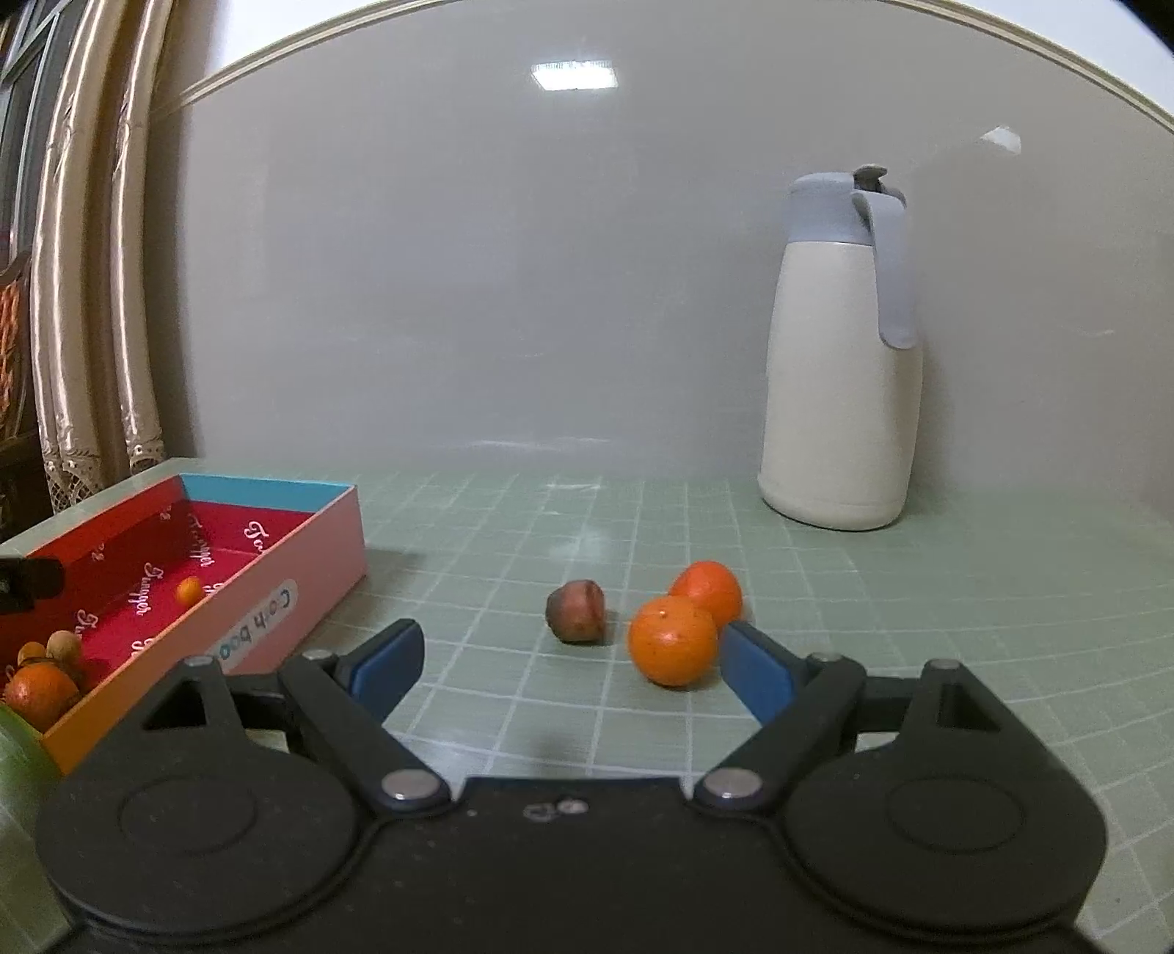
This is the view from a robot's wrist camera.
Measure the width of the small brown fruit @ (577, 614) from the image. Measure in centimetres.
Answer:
2.8 cm
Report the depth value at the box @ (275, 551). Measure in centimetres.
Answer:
22.6 cm
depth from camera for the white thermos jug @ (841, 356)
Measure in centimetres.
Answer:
33.3 cm
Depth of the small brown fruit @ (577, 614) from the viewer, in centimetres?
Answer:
24.7 cm
